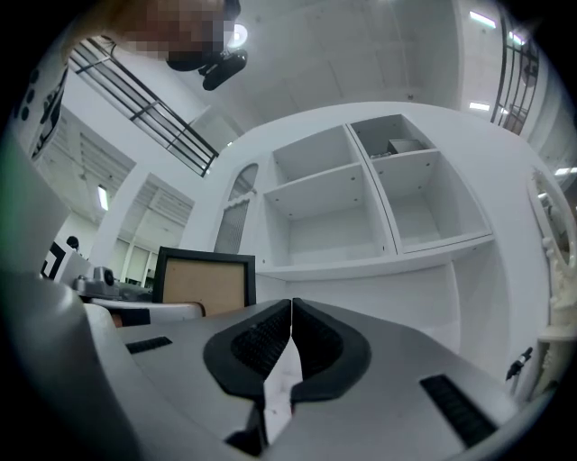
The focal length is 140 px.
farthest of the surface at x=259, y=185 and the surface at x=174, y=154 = the surface at x=174, y=154
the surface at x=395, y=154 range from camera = 35.2cm
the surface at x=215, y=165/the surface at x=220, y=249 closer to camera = the surface at x=220, y=249
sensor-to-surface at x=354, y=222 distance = 57.8cm
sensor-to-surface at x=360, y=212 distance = 58.5cm
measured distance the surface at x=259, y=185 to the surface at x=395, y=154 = 54.3cm
